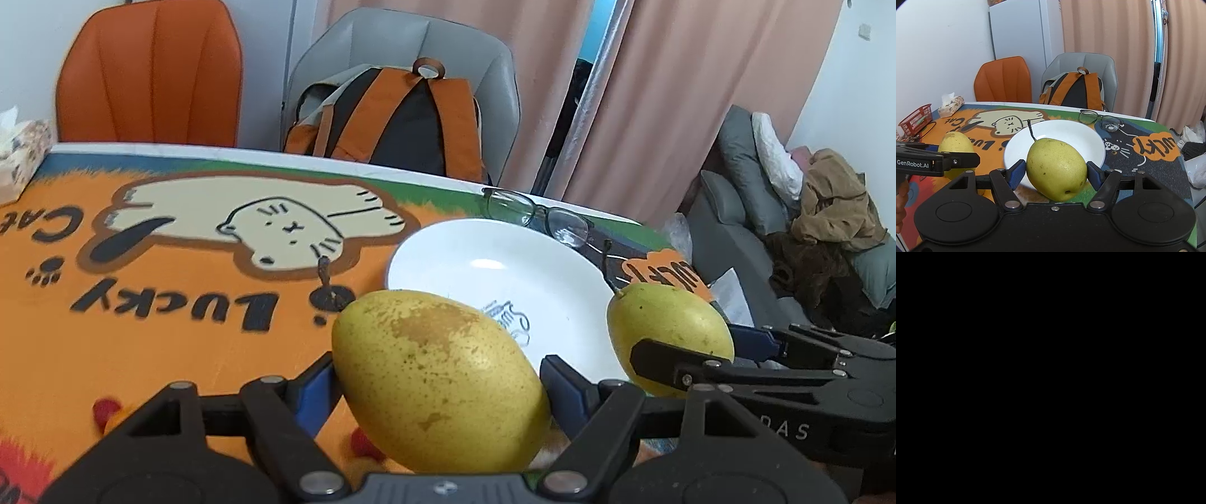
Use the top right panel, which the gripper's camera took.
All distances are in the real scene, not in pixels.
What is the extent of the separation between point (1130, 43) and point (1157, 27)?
41.0 cm

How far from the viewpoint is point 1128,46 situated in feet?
3.653

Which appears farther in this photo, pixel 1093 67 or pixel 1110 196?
pixel 1093 67

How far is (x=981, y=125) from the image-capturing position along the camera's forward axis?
46.2 centimetres

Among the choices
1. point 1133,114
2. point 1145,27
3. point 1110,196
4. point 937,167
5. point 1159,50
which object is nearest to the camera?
point 1110,196

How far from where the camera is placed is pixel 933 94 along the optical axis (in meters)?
0.672

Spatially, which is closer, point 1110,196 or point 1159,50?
point 1110,196

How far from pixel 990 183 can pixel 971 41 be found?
1224 mm

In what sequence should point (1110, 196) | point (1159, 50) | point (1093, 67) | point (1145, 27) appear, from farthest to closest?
1. point (1159, 50)
2. point (1145, 27)
3. point (1093, 67)
4. point (1110, 196)

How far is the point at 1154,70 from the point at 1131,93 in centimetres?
38.5

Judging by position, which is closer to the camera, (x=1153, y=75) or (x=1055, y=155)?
(x=1055, y=155)

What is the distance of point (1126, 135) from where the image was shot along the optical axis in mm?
361

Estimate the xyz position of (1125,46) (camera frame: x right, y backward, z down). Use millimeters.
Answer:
(688, -1123, -794)

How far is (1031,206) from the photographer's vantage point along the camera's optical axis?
56 millimetres

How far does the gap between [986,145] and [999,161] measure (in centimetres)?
8.6

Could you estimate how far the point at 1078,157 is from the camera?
127 mm

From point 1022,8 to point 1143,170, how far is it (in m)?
1.237

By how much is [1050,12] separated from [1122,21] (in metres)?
0.708

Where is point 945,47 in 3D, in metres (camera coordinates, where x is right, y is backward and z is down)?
(-0.751, -0.656, -0.548)

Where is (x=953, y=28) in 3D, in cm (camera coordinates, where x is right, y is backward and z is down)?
(-73.2, -65.0, -71.5)

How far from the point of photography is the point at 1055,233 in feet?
0.135

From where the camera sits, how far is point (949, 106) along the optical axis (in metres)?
0.548

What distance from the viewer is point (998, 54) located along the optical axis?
3.591 feet
